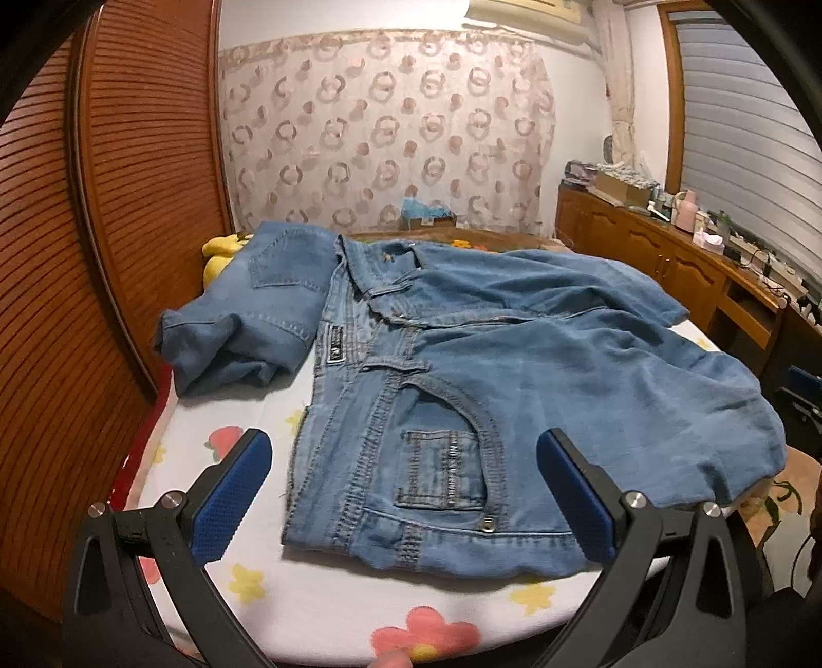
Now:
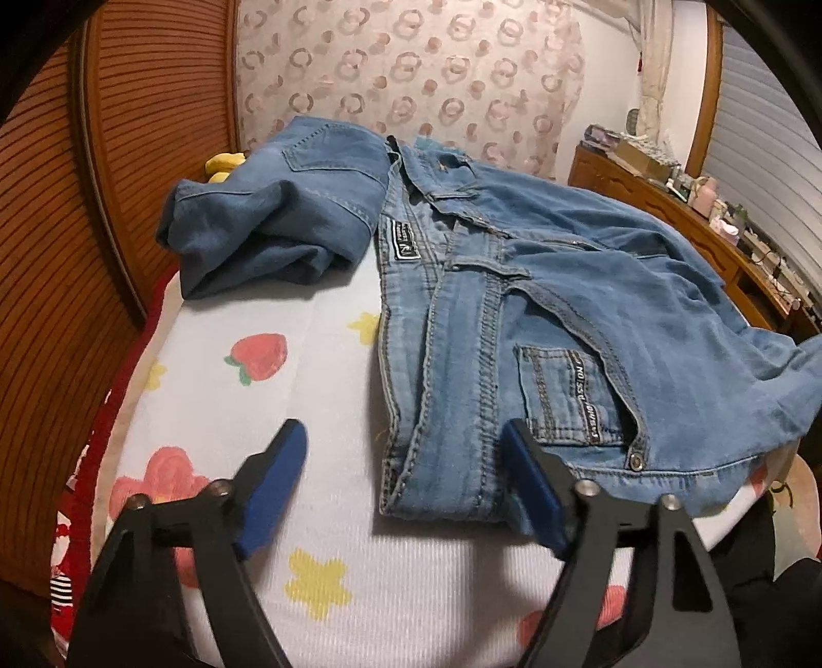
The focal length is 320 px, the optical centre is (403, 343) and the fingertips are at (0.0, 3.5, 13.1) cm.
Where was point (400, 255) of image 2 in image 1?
[330, 359]
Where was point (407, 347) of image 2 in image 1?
[312, 438]
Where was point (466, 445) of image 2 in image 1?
[333, 503]
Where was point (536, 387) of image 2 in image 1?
[409, 464]
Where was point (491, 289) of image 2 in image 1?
[389, 385]
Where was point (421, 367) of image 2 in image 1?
[313, 453]
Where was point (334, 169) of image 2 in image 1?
[282, 284]
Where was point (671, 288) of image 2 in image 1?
[592, 346]
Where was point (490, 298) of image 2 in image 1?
[386, 394]
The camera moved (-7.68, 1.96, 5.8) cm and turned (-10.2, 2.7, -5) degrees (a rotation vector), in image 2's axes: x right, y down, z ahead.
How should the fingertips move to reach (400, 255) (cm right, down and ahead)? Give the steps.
Match in image 1: (330, 359)
Lens distortion: small
Without the rotation = (330, 359) rotated by (10.2, -2.7, 5) degrees = (315, 294)
Parallax in x = 315 − 400 = -85 px
Pixels from centre = 315 − 403 = -88 px
Depth = (focal length × move right − pixels from centre × move ahead) / parallax = (320 × (-7.68) − (-88) × 5.8) / (-85) = (-2457.6 − (-510.4)) / (-85) = -1947.2 / (-85) = 22.9 cm
Right of the camera ≈ -0.3 cm
Down from the camera ≈ -6.5 cm
Offset = (right, down, depth) − fingertips = (-0.3, -6.5, 22.9) − (0.0, 3.5, 13.1) = (-0.3, -10.0, 9.8) cm
Would the fingertips close on that exact spot? no
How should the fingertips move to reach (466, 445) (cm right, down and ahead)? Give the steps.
Match in image 1: (333, 503)
Lens distortion: too large to triangulate
Estimated depth ≈ 11.2 cm
Right of the camera ≈ 2.3 cm
Down from the camera ≈ 3.8 cm
Offset = (right, down, depth) − fingertips = (2.3, 3.8, 11.2) − (0.0, 3.5, 13.1) = (2.3, 0.3, -1.9) cm
Would the fingertips close on that exact spot? maybe
